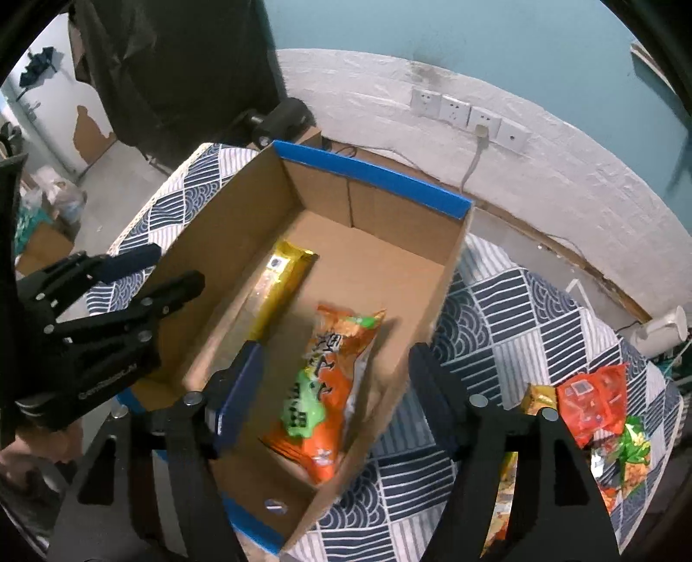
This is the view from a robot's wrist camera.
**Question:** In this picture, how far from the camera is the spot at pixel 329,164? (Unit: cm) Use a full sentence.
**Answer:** The spot at pixel 329,164 has a depth from the camera of 25.8 centimetres.

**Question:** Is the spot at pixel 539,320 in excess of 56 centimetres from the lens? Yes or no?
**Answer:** No

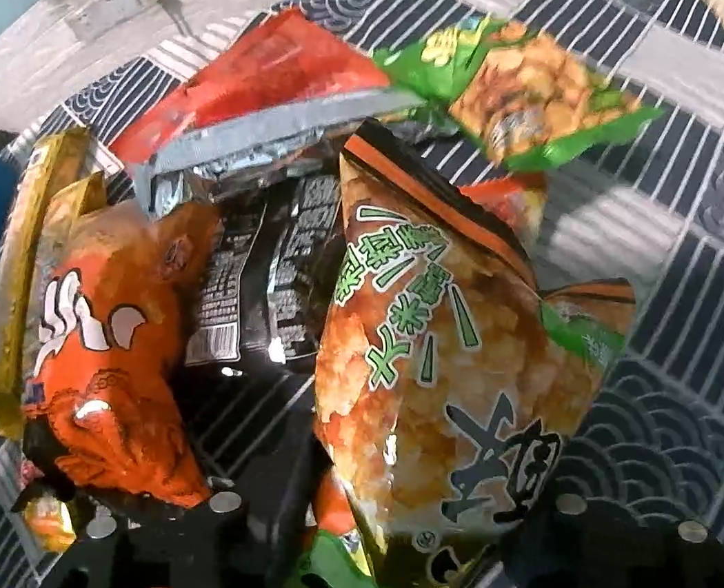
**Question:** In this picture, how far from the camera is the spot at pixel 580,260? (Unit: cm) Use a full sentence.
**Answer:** The spot at pixel 580,260 has a depth from the camera of 16.7 centimetres.

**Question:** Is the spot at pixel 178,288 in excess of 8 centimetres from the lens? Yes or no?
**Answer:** Yes

